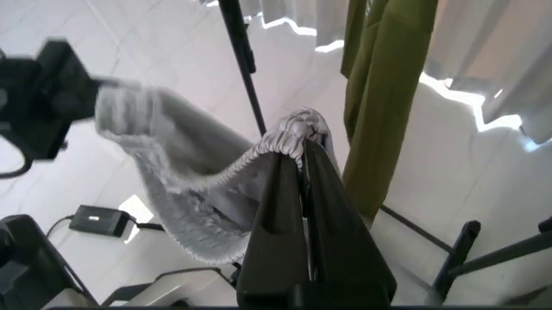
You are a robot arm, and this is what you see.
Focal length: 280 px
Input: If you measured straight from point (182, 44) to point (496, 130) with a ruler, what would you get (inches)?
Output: Somewhere around 64.7 in.
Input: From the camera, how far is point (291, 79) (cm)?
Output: Somewhere near 138.6 cm.
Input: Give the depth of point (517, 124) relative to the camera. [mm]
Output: About 1052 mm.
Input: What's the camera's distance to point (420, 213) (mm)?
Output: Roughly 949 mm.
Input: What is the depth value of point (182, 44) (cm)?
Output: Somewhere near 169.2 cm.
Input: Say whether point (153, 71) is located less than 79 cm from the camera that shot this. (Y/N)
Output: N.
